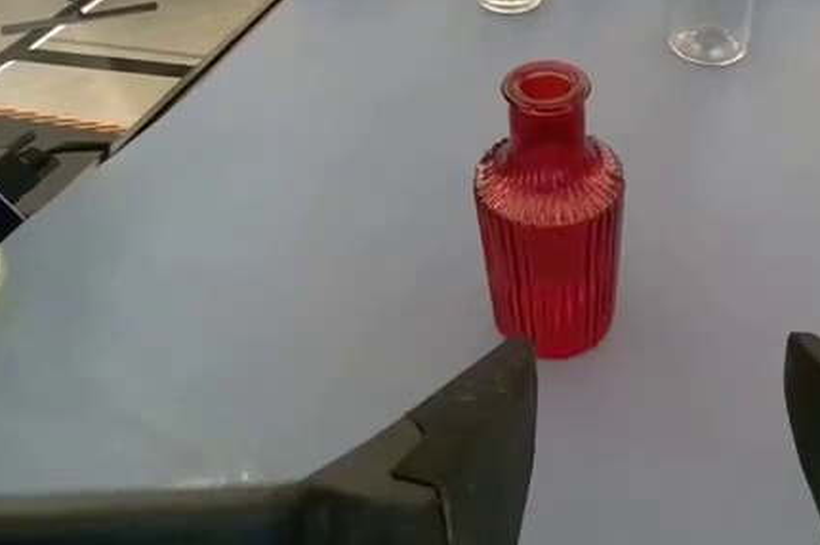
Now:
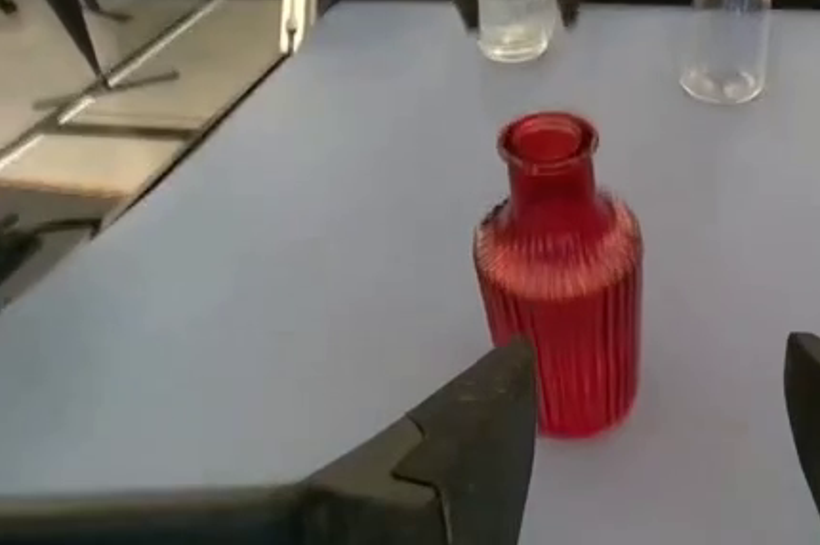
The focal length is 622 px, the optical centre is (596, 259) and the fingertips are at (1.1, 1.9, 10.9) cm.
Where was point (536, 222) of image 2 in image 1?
[532, 158]
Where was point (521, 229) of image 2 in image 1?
[518, 165]
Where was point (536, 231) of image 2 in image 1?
[532, 167]
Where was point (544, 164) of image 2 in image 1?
[542, 107]
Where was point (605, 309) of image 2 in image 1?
[589, 237]
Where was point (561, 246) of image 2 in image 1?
[553, 181]
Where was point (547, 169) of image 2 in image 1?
[544, 111]
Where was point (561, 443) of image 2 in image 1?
[545, 362]
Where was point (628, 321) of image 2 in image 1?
[608, 248]
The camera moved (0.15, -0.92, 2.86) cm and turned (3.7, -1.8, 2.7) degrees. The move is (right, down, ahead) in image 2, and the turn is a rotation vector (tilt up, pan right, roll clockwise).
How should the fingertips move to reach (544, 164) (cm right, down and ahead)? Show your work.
In image 1: (542, 107)
Lens distortion: small, but there's too little parallax to triangulate reliably
Estimated depth ≈ 18.2 cm
Right of the camera = (x − centre x) × depth ÷ focal length = (544 − 596) × 18.2 ÷ 622 = -1.5 cm
Down from the camera = (y − centre y) × depth ÷ focal length = (164 − 259) × 18.2 ÷ 622 = -2.8 cm
Offset = (right, down, depth) − fingertips = (-1.5, -2.8, 18.2) − (1.1, 1.9, 10.9) = (-2.6, -4.7, 7.3) cm
Between the fingers? no
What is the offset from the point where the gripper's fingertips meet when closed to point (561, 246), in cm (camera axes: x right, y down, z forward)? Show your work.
In image 1: (553, 181)
Lens distortion: small
With the camera's turn undone = (553, 181) rotated by (-3.7, 1.8, -2.7) degrees = (570, 223)
Shift in y = 223 − 246 = -23 px
Pixels from centre = 223 − 259 = -36 px
Depth = (focal length × move down − pixels from centre × move ahead) ÷ shift = (622 × (-0.92) − (-36) × 2.86) ÷ (-23) = (-572.24 − (-102.96)) ÷ (-23) = -469.28 ÷ (-23) = 20.4 cm
Right of the camera = (x − centre x) × depth ÷ focal length = (561 − 596) × 20.4 ÷ 622 = -1.1 cm
Down from the camera = (y − centre y) × depth ÷ focal length = (246 − 259) × 20.4 ÷ 622 = -0.4 cm
Offset = (right, down, depth) − fingertips = (-1.1, -0.4, 20.4) − (1.1, 1.9, 10.9) = (-2.2, -2.3, 9.5) cm
Between the fingers? no
